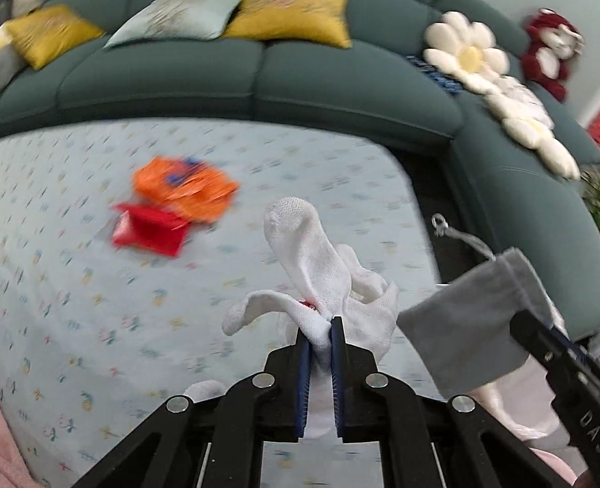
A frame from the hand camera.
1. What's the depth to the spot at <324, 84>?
It's 70.7 cm away.
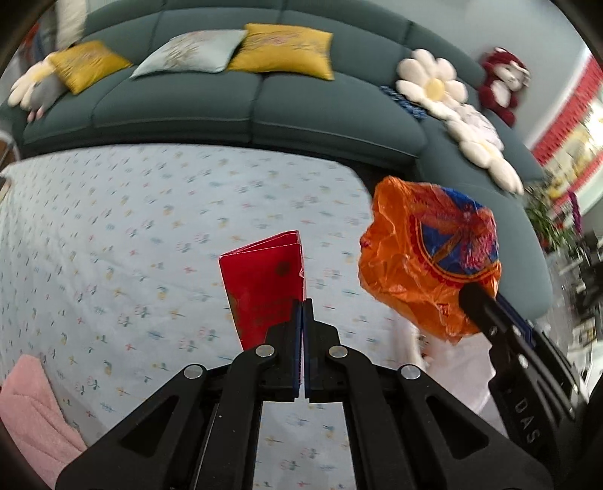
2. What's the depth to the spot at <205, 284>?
It's 28.0 cm away.
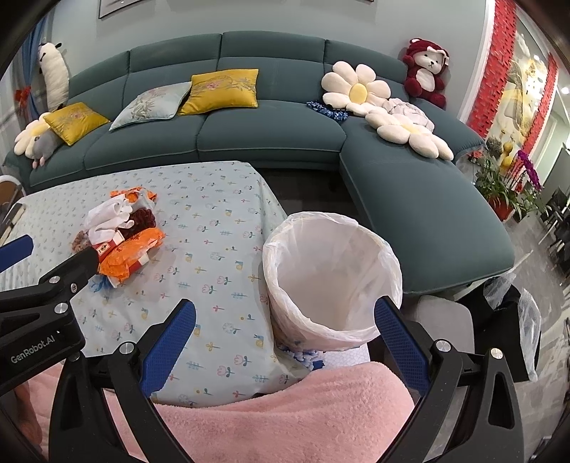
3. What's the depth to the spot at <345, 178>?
It's 93.0 cm away.
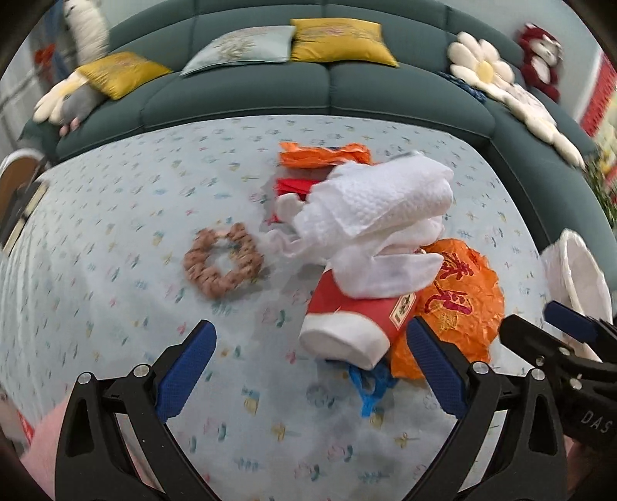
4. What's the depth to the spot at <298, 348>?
It's 17.5 cm away.
